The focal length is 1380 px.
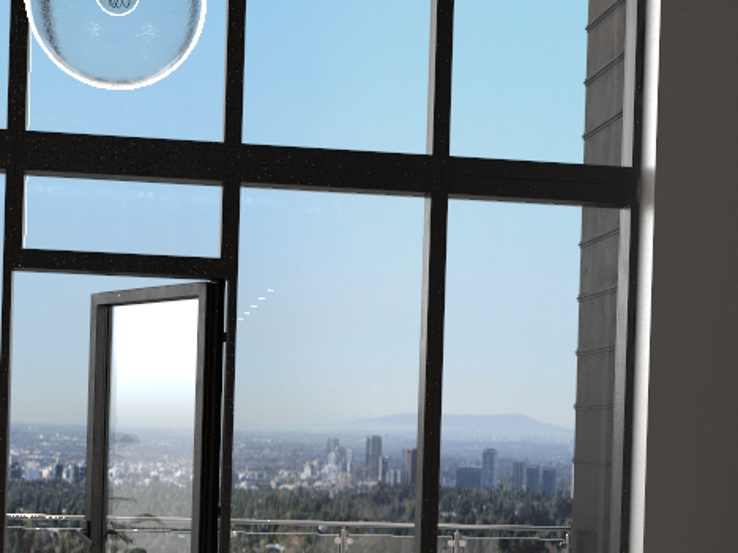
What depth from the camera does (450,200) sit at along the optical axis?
5892 mm

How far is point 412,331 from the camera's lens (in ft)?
19.0

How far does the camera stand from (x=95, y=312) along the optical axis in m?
6.18

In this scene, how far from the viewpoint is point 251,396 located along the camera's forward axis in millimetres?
5646

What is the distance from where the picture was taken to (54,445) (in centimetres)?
2234

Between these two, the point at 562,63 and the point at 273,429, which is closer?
the point at 273,429

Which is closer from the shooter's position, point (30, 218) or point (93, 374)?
point (30, 218)

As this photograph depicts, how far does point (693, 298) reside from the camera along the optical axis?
5747 millimetres

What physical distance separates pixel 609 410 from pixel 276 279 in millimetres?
1525

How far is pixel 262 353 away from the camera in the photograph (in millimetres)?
5677

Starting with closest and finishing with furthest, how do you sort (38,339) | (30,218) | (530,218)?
1. (30,218)
2. (530,218)
3. (38,339)

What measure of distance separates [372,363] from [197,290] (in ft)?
2.57

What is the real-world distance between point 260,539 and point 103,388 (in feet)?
3.65

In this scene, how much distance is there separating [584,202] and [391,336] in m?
0.98

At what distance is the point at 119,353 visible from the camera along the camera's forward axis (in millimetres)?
6101

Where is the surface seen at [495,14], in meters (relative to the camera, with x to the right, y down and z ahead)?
(0.53, -1.09, 6.02)

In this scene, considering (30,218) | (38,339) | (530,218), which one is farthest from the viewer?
(38,339)

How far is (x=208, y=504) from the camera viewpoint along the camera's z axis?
18.2 feet

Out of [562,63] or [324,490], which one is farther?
[562,63]

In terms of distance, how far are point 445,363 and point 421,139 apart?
3.08 feet

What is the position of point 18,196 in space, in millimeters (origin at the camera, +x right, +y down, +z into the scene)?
(-1383, -313, 5471)

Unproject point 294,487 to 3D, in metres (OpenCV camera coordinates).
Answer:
(-0.31, 0.87, 5.63)

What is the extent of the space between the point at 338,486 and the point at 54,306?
1769 cm
